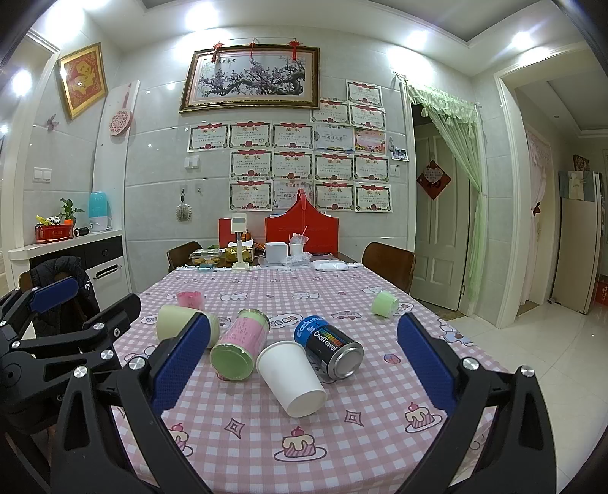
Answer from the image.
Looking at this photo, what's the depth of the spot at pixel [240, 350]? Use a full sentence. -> From the viewpoint of this photo, the spot at pixel [240, 350] is 0.29 m away.
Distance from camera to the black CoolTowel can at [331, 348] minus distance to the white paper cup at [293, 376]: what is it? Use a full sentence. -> Depth-wise, the black CoolTowel can at [331, 348] exceeds the white paper cup at [293, 376] by 0.06 m.
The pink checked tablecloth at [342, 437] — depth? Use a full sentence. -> From where the picture was taken, the pink checked tablecloth at [342, 437] is about 0.20 m away.
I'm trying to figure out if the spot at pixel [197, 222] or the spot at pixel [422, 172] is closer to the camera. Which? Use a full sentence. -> Between the spot at pixel [197, 222] and the spot at pixel [422, 172], the one that comes first in depth is the spot at pixel [197, 222].
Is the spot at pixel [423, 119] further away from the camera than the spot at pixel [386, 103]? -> yes
